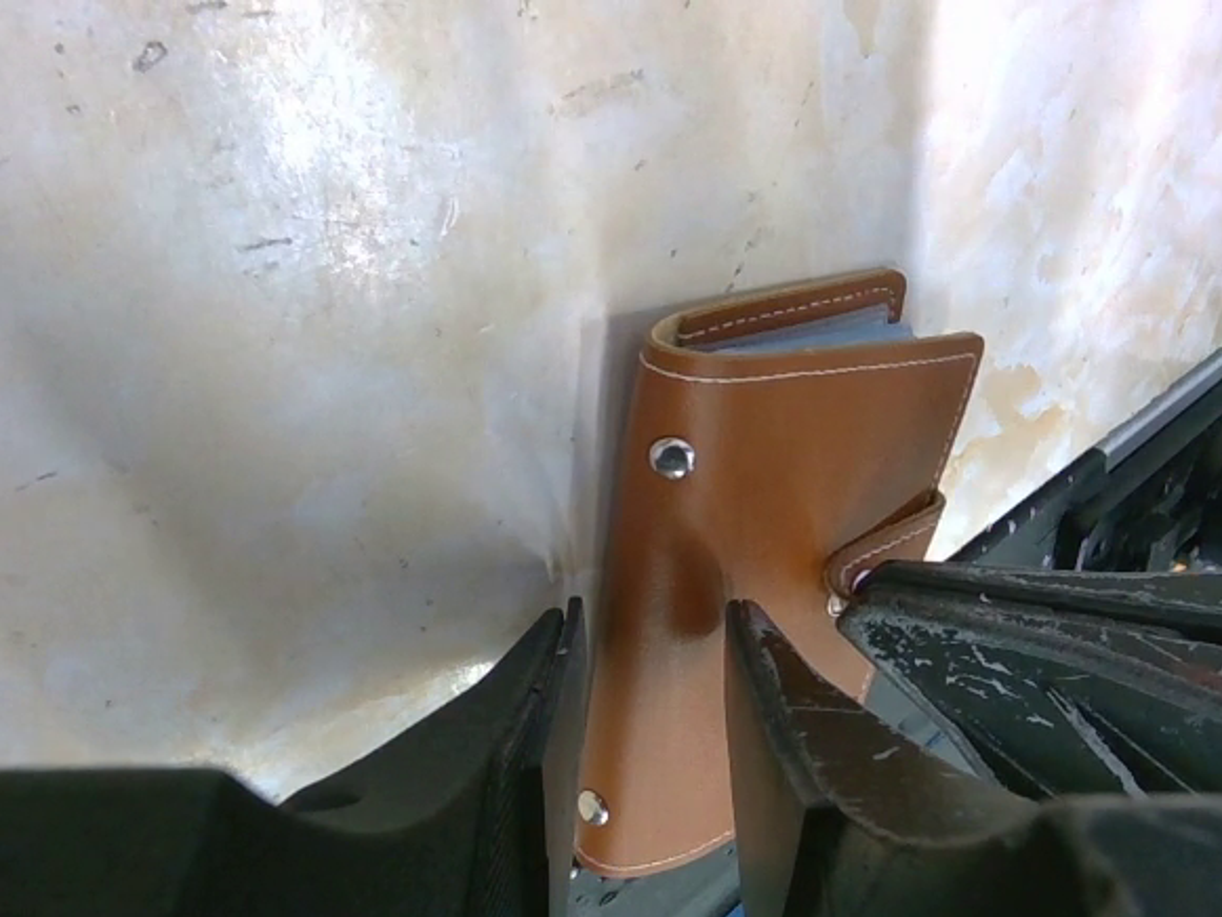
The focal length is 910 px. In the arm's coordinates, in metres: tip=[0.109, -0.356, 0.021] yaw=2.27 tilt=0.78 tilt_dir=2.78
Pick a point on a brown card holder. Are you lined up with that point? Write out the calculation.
Brown card holder: pixel (787, 442)
Spot straight below the gripper: (650, 623)
Offset right in the picture ≈ 0.024 m
Offset up in the picture ≈ 0.028 m
Picture right, in the arm's axes = (cos(yaw), sin(yaw)) = (cos(2.27), sin(2.27)) = (-0.644, 0.765)
Picture up, in the arm's axes = (-sin(yaw), cos(yaw)) = (-0.765, -0.644)
Move = offset right * picture right + offset up * picture up = 0.024 * (-0.644, 0.765) + 0.028 * (-0.765, -0.644) = (-0.037, 0.000) m
Target = tip + move = (0.109, -0.356) + (-0.037, 0.000) = (0.072, -0.356) m
Distance to move = sqrt((-0.037)^2 + 0.000^2) = 0.037 m
Lined up (within 0.02 m)? 0.037 >= 0.02, so no
